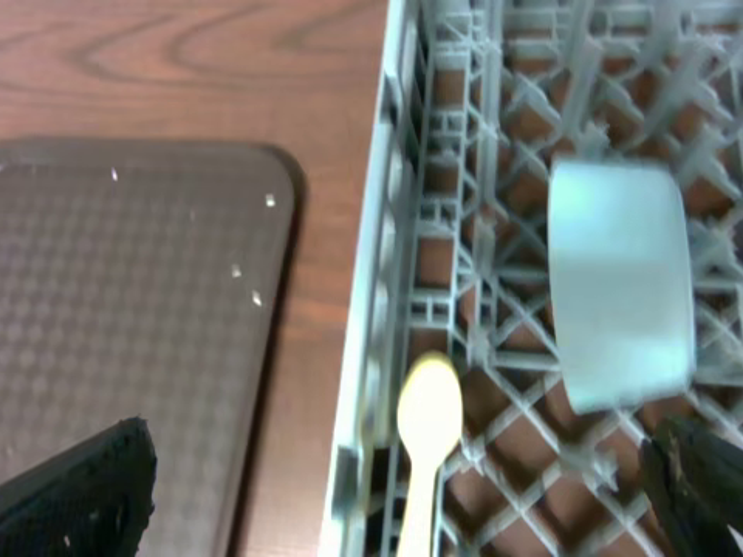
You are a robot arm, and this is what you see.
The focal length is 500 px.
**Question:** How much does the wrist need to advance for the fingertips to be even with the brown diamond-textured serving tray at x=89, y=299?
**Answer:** 0.251 m.

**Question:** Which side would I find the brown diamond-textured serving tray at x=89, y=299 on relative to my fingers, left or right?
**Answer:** Left.

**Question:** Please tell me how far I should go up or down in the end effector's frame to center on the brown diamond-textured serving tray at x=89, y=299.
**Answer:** Down: 0.095 m.

